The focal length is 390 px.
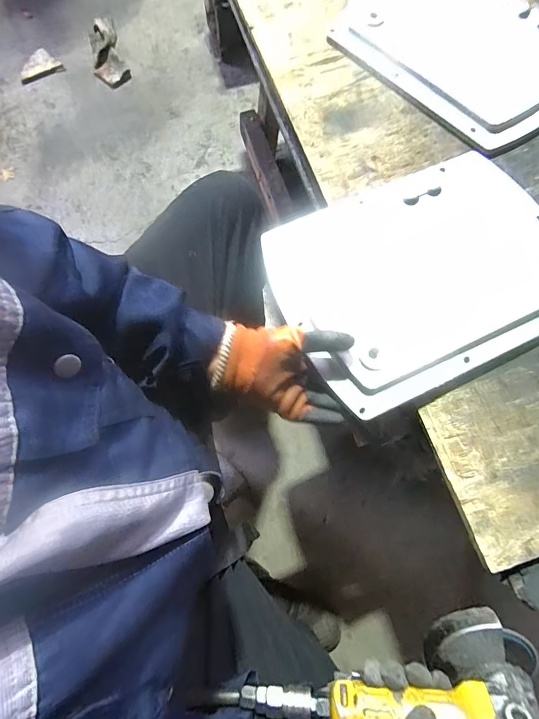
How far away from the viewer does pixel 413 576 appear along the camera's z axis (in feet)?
2.626

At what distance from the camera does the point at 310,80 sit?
1.990 feet

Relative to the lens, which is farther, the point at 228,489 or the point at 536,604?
the point at 228,489

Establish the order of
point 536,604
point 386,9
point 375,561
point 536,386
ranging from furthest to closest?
point 375,561
point 386,9
point 536,386
point 536,604

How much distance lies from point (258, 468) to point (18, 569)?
73.5 centimetres

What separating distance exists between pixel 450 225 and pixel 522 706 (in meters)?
0.491

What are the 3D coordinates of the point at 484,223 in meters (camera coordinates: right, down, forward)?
(0.278, -0.174, 0.500)

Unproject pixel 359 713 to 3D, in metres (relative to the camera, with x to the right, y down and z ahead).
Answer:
(0.074, 0.289, 0.305)

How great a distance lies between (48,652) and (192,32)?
164.8 cm

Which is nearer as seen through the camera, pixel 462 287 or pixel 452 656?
pixel 452 656

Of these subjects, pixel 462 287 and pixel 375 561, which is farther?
pixel 375 561

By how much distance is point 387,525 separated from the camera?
0.836m

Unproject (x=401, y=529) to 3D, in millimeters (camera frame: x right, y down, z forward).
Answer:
(289, 374, 831)

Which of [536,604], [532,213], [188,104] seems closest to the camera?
[536,604]

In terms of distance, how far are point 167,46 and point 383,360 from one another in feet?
4.624

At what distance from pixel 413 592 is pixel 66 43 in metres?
1.859

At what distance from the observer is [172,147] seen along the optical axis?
3.800ft

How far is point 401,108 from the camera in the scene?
58.1 cm

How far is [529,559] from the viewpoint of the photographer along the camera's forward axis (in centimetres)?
39.8

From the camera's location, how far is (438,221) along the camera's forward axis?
0.499 m

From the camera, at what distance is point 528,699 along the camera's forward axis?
310 mm

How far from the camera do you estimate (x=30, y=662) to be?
0.162 m

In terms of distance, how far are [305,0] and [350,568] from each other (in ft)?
3.486
